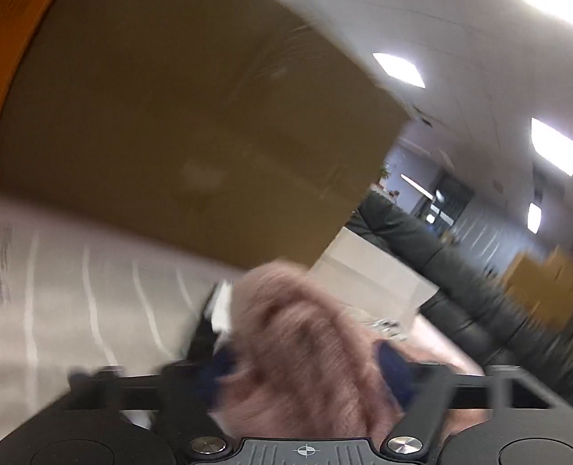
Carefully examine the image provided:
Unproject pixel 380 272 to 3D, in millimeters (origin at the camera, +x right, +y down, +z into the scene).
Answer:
(158, 65, 546)

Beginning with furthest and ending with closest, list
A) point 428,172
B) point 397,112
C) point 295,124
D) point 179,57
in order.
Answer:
point 428,172, point 397,112, point 295,124, point 179,57

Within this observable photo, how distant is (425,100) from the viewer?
387.4cm

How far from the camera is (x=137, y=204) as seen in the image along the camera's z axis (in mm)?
307

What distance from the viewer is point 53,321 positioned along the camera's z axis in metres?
0.158

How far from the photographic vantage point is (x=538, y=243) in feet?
11.823

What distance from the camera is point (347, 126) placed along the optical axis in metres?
0.378

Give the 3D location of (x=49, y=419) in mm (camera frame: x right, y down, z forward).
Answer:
(-58, 42, 56)

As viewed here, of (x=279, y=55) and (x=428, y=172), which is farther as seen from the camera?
(x=428, y=172)

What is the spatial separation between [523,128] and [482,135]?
829 millimetres

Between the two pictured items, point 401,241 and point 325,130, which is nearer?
point 325,130

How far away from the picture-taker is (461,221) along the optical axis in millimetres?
4363

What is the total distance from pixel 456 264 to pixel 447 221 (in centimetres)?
337.8

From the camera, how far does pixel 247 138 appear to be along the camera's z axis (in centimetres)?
32.8

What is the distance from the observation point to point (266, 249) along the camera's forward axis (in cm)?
41.6

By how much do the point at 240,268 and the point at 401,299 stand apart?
31.7 centimetres

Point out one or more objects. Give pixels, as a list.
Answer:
- sweater [306, 352]

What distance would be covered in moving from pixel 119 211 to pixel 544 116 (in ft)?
11.049
